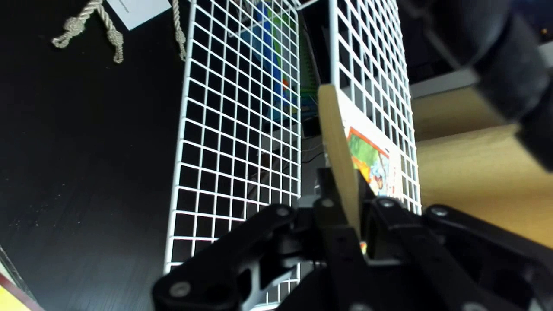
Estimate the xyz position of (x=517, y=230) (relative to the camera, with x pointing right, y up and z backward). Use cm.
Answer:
(41.0, -12.7, -54.3)

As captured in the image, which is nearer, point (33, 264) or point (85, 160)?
point (33, 264)

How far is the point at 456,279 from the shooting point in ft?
0.254

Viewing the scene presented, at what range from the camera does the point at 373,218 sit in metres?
0.120

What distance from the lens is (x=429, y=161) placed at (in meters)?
0.591

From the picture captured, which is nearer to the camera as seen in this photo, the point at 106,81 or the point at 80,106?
the point at 80,106

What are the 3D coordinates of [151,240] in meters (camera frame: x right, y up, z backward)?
(-0.207, -0.137, -0.517)

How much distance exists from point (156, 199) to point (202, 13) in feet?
1.388

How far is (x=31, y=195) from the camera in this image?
0.393m

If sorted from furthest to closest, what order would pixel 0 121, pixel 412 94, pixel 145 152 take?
pixel 412 94, pixel 145 152, pixel 0 121

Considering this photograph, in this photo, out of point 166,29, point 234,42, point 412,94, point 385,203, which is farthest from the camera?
point 412,94

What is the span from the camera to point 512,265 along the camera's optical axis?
0.097 m

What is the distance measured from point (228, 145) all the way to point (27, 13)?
395mm

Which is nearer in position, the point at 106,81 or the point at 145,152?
the point at 106,81

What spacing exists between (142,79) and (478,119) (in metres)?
0.635

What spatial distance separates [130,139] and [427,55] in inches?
32.48

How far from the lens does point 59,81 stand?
1.441 ft

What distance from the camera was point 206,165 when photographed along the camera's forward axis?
635mm

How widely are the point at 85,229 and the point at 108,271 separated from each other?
7.0 cm

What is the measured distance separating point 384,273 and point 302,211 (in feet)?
0.151

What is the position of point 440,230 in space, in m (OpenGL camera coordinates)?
(0.058, -0.026, -0.113)

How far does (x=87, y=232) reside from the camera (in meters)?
0.440

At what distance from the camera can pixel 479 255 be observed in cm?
10.6
